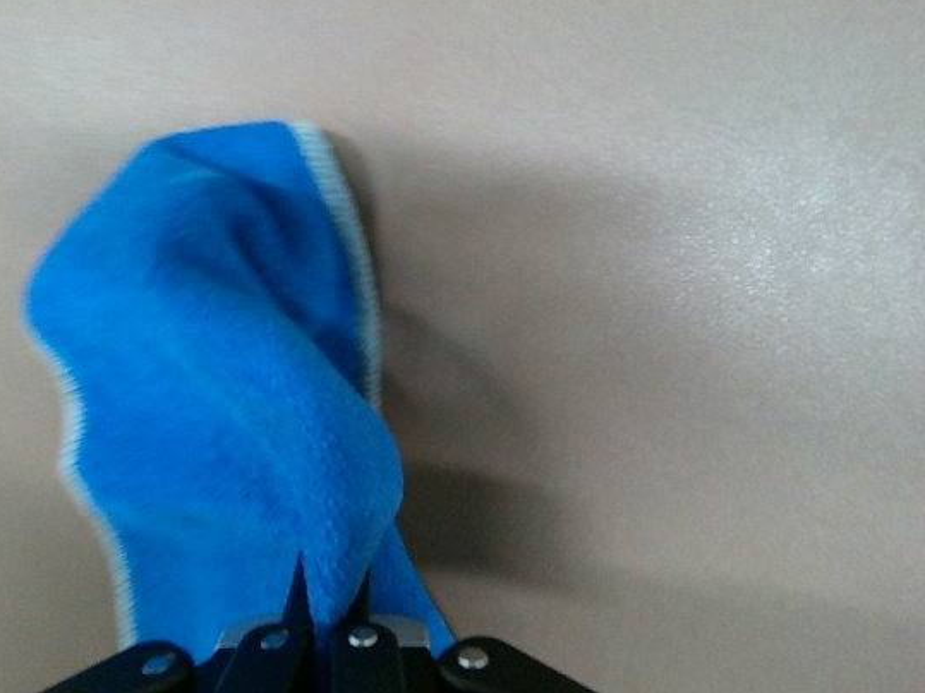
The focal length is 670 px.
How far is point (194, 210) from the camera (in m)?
0.151
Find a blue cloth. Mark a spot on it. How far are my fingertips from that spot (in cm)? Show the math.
Where the fingertips would meet: pixel (336, 582), depth ≈ 16.4 cm
Blue cloth: pixel (201, 313), depth ≈ 14.1 cm
Forward = object depth − fingertip depth = 14.1 − 16.4 = -2.3 cm
Right of the fingertips ≈ -2.7 cm
Down from the fingertips ≈ -6.6 cm
Straight-line distance = √(forward² + right² + down²) = √((-2.3)² + (-2.7)² + (-6.6)²) = 7.5 cm
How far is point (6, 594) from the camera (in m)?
0.225
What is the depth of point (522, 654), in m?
0.111
